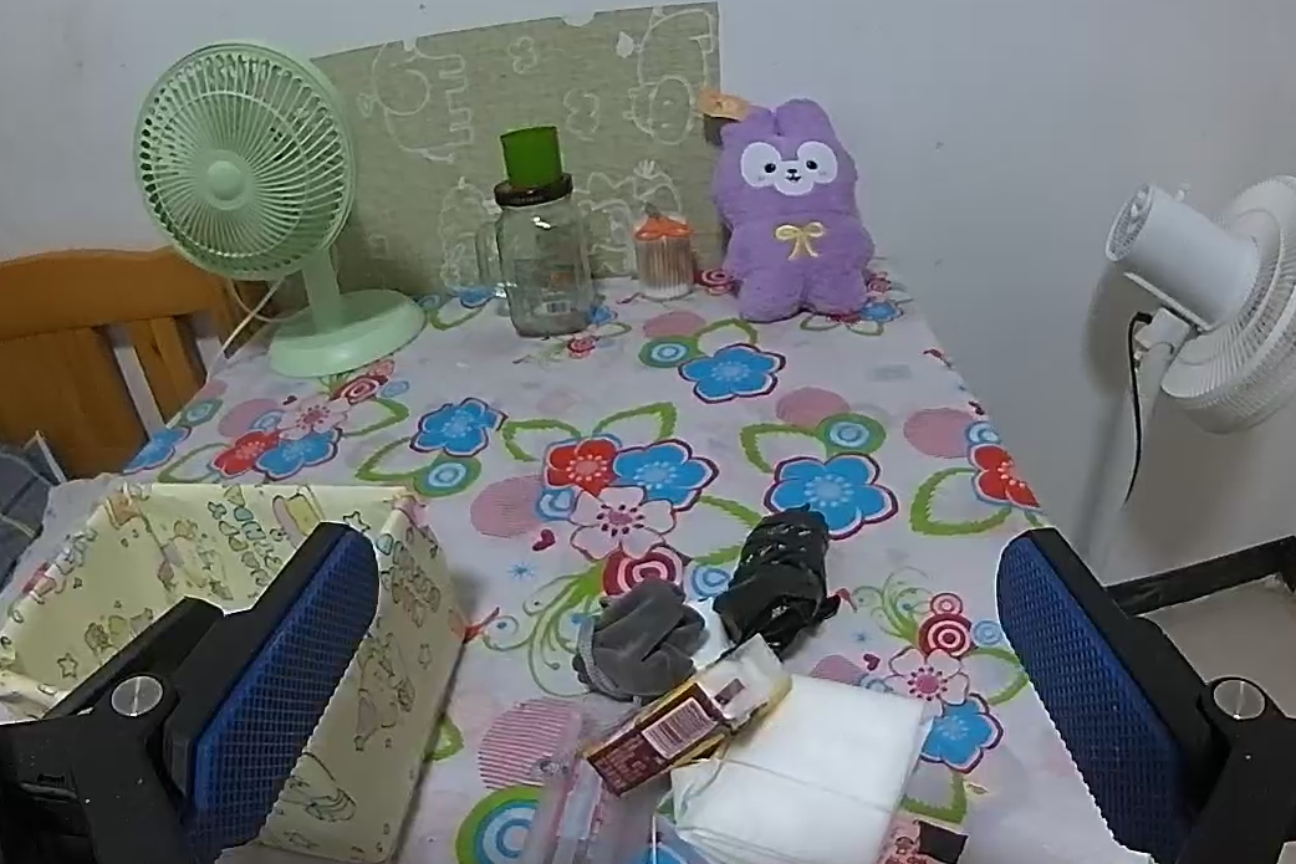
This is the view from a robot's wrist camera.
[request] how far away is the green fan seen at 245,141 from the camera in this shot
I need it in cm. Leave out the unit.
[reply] 53.8
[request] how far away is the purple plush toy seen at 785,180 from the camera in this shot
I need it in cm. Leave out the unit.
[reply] 68.8
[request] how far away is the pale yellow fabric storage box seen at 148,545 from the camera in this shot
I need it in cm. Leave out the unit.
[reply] 34.3
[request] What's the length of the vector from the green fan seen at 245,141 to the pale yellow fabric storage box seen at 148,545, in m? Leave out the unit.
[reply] 0.339
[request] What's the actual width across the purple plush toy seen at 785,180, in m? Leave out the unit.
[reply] 0.122
